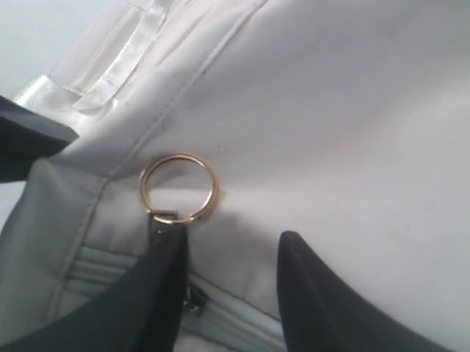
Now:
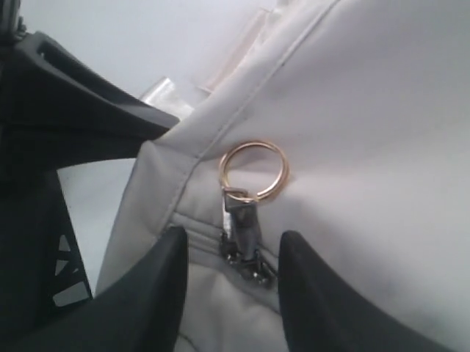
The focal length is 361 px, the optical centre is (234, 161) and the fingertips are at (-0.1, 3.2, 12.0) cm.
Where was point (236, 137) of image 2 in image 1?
[154, 151]
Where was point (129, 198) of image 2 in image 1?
[18, 235]
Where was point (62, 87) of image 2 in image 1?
out of view
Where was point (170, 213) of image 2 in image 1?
[76, 248]
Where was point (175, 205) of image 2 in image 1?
[83, 237]
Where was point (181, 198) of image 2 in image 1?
[89, 228]
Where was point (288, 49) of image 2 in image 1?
[209, 55]
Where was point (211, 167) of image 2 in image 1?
[126, 187]
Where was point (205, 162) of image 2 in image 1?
[117, 181]
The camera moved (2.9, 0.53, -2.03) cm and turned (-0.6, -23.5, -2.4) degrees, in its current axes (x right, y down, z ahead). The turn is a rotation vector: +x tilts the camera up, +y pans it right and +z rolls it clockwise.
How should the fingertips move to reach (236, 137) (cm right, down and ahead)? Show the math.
In image 1: (154, 151)
Lens distortion: small
With the camera's turn undone = (154, 151) rotated by (0.6, 23.5, 2.4) degrees = (305, 147)
Parallax in x = 305 - 236 = 69 px
Pixels from centre = 305 - 234 = 71 px
Depth = (focal length * move right - pixels from centre * move ahead) / parallax = (361 * 2.9 - 71 * (-2.03)) / 69 = (1046.9 - (-144.13)) / 69 = 1191.03 / 69 = 17.3 cm
Right of the camera = (x - centre x) * depth / focal length = (236 - 234) * 17.3 / 361 = 0.1 cm
Down from the camera = (y - centre y) * depth / focal length = (137 - 161) * 17.3 / 361 = -1.2 cm
From the fingertips = (right, down, depth) - fingertips = (0.1, -1.2, 17.3) - (-0.1, 3.2, 12.0) = (0.2, -4.4, 5.3) cm
Is that point where the fingertips would close? no
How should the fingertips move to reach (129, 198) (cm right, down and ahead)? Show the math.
In image 1: (18, 235)
Lens distortion: small
With the camera's turn undone = (18, 235) rotated by (0.6, 23.5, 2.4) degrees = (185, 216)
Parallax in x = 185 - 129 = 56 px
Pixels from centre = 185 - 234 = -49 px
Depth = (focal length * move right - pixels from centre * move ahead) / parallax = (361 * 2.9 - (-49) * (-2.03)) / 56 = (1046.9 - 99.47) / 56 = 947.43 / 56 = 16.9 cm
Right of the camera = (x - centre x) * depth / focal length = (129 - 234) * 16.9 / 361 = -4.9 cm
Down from the camera = (y - centre y) * depth / focal length = (198 - 161) * 16.9 / 361 = 1.7 cm
From the fingertips = (right, down, depth) - fingertips = (-4.9, 1.7, 16.9) - (-0.1, 3.2, 12.0) = (-4.8, -1.5, 4.9) cm
Is that point where the fingertips would close? no
